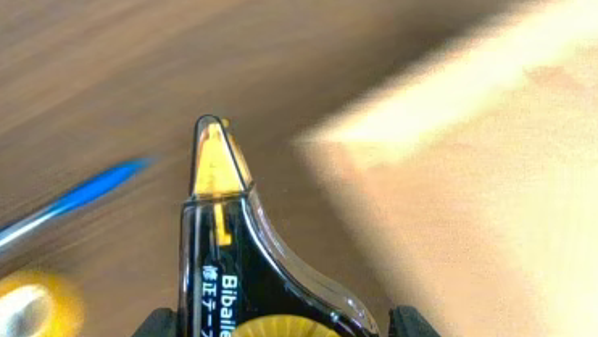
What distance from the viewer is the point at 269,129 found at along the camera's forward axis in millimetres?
336

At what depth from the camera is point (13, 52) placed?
385 millimetres

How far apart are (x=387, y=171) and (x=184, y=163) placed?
15.0 cm

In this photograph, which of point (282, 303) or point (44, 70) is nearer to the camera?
point (282, 303)

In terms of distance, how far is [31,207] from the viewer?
344 mm

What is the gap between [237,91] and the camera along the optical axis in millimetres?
347

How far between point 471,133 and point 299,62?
144 mm

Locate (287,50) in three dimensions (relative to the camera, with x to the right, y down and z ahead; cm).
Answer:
(-0.8, -7.9, 35.1)

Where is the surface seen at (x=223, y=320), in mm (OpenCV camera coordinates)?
(-11, 21, 75)

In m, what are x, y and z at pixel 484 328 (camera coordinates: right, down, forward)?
(0.070, 0.060, 0.201)

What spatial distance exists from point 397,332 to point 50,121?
348 millimetres

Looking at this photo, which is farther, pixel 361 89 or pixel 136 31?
pixel 136 31

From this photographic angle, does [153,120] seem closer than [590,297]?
No

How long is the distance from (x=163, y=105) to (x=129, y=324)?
142mm

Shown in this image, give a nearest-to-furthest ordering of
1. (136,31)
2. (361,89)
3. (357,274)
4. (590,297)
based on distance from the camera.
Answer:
(590,297)
(357,274)
(361,89)
(136,31)

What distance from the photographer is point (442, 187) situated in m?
0.23

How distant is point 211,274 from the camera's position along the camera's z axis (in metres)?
0.08

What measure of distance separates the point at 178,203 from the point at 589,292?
228 millimetres

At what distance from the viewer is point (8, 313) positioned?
307 millimetres

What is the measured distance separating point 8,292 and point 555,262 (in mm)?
296

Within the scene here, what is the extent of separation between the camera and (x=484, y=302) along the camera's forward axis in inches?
8.08

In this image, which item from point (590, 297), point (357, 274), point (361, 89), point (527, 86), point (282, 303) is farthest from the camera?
point (361, 89)

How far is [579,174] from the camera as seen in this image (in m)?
0.22
